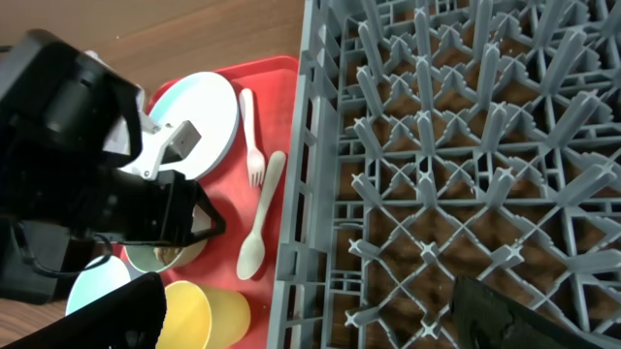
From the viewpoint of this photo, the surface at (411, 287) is 11.5 inches away.
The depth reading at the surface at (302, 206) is 11.8 inches.
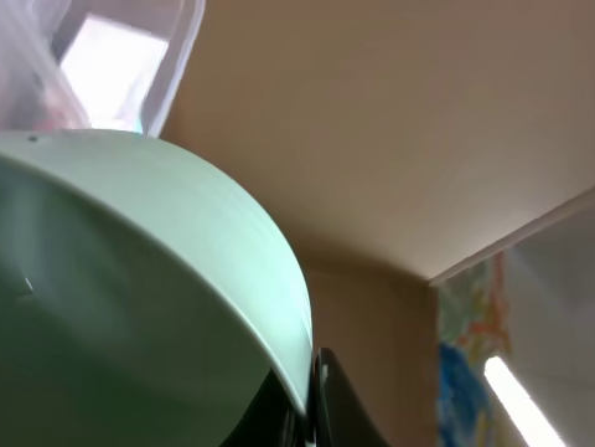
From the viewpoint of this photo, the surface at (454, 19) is 18.0 inches away.
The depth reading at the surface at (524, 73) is 19.7 inches.
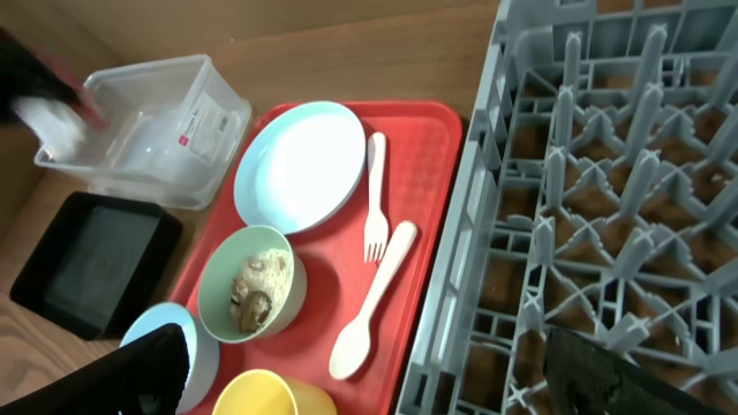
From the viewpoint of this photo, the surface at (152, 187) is 19.4 inches away.
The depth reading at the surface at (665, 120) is 11.8 inches.
